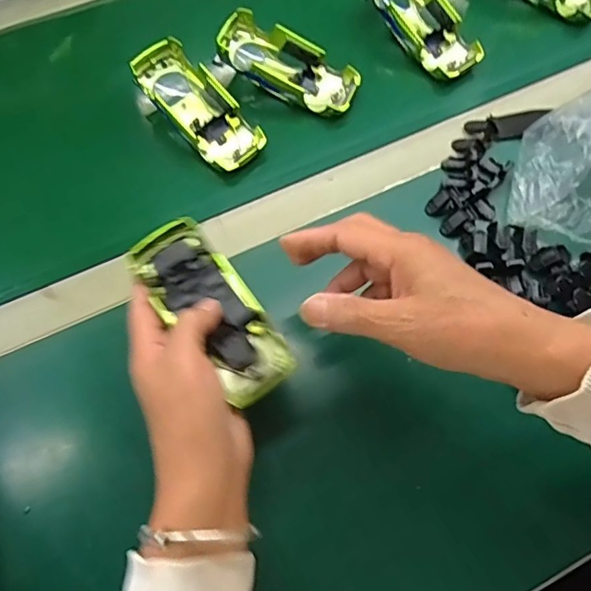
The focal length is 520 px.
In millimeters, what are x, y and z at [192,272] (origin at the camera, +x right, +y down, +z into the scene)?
(-71, -16, 358)

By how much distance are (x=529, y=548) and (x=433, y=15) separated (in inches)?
18.73

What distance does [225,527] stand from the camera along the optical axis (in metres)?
0.27

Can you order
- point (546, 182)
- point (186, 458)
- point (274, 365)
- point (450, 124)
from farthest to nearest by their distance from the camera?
point (450, 124) > point (546, 182) > point (274, 365) > point (186, 458)

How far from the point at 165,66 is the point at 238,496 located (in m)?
0.38

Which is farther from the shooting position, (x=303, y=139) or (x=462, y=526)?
(x=303, y=139)

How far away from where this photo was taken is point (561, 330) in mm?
260

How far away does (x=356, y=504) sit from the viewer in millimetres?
370

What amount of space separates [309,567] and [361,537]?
0.132 feet

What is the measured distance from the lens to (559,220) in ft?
1.42

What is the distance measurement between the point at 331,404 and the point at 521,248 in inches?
7.59

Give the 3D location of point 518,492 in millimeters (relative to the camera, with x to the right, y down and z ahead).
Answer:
(147, 130, 347)

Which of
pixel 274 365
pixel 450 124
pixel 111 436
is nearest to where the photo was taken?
pixel 274 365

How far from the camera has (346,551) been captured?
359mm

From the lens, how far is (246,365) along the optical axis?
342 millimetres

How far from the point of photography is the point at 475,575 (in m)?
0.35

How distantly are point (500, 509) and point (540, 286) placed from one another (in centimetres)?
16.8

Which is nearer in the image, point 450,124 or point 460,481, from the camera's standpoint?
point 460,481

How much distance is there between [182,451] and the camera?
0.28 m

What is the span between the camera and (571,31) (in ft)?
1.76

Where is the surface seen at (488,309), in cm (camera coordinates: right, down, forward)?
(9.6, 0.7, 26.0)

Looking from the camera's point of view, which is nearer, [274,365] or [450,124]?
[274,365]

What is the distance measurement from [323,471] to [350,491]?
0.074 feet
